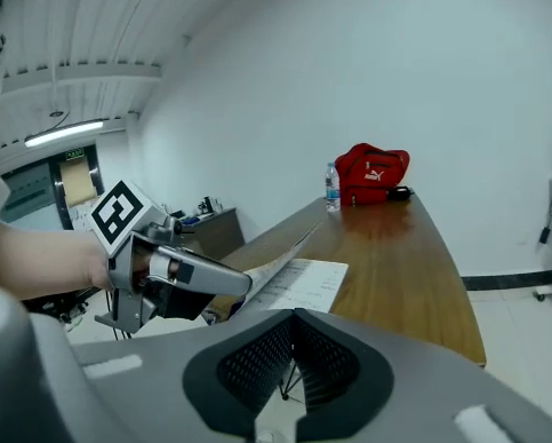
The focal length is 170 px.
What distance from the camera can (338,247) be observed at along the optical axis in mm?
416

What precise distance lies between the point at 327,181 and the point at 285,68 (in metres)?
0.886

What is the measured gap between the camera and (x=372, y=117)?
0.781 meters

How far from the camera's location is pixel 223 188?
5.467 feet

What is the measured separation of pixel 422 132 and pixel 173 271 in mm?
1108

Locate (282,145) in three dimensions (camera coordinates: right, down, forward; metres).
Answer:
(0.041, -0.527, 1.158)

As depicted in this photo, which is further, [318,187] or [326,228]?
[318,187]

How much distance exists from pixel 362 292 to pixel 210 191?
1819 millimetres

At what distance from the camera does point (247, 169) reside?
1420mm

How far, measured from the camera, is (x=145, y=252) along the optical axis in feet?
0.521

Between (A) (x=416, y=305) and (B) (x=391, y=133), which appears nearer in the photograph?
(A) (x=416, y=305)

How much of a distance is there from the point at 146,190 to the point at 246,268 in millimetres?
3497

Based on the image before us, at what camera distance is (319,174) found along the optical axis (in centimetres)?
108.2

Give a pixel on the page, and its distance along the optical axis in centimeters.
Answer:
[301,279], 32.0 centimeters

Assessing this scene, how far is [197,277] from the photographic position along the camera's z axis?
0.168m

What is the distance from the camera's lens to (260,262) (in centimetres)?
45.5

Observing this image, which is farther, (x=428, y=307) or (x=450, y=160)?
(x=450, y=160)

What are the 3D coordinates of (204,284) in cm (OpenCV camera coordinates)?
(-7.6, 6.5, 17.0)
